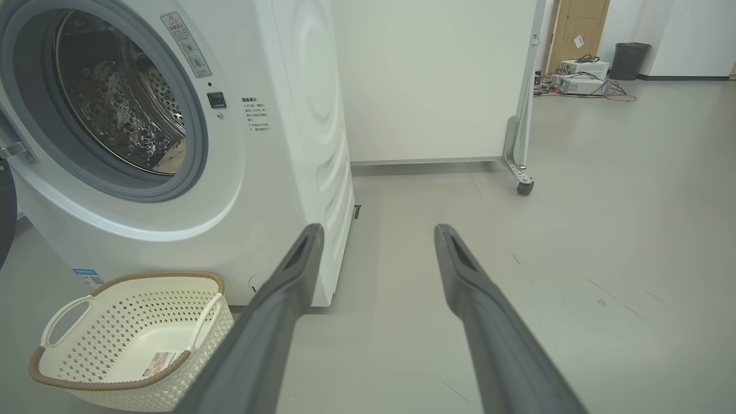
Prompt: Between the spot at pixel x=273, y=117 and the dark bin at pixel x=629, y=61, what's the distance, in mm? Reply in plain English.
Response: Between the spot at pixel x=273, y=117 and the dark bin at pixel x=629, y=61, the distance is 3239 mm.

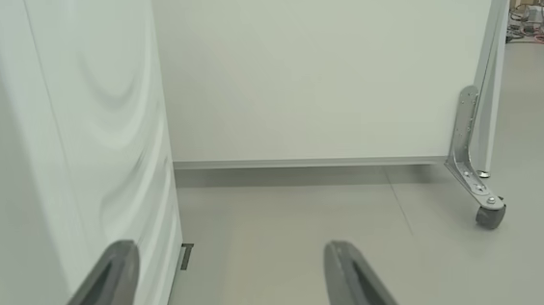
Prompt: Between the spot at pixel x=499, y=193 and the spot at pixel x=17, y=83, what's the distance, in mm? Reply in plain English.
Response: Between the spot at pixel x=499, y=193 and the spot at pixel x=17, y=83, the distance is 1059 mm.

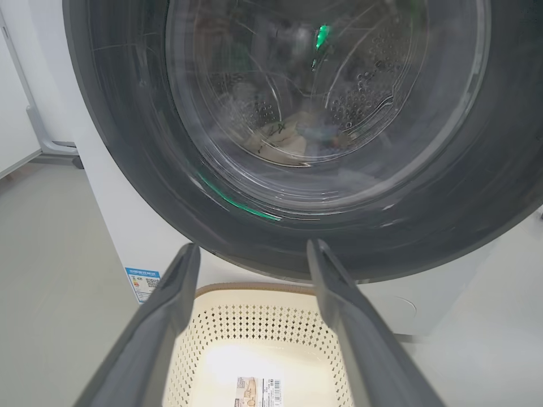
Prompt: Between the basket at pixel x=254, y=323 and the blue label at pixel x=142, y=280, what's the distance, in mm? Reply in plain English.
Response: Between the basket at pixel x=254, y=323 and the blue label at pixel x=142, y=280, the distance is 226 mm.

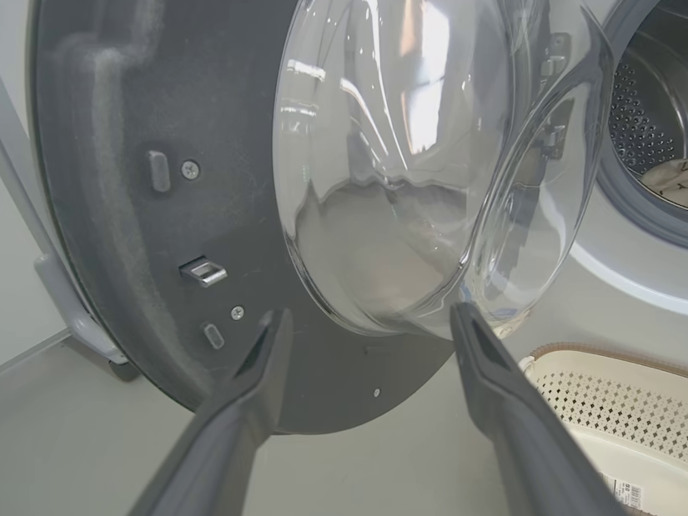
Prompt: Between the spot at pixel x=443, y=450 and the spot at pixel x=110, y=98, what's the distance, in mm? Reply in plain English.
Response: Between the spot at pixel x=443, y=450 and the spot at pixel x=110, y=98, the distance is 611 mm.

